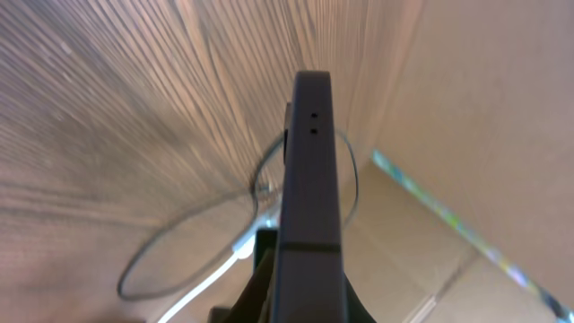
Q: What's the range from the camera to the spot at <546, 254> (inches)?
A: Roughly 28.5 in
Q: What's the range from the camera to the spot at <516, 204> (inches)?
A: Roughly 26.7 in
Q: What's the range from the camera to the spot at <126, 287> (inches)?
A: Roughly 16.8 in
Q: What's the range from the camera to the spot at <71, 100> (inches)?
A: Roughly 7.7 in
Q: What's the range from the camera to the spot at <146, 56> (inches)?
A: Roughly 8.4 in
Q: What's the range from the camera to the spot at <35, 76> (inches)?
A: Roughly 6.8 in
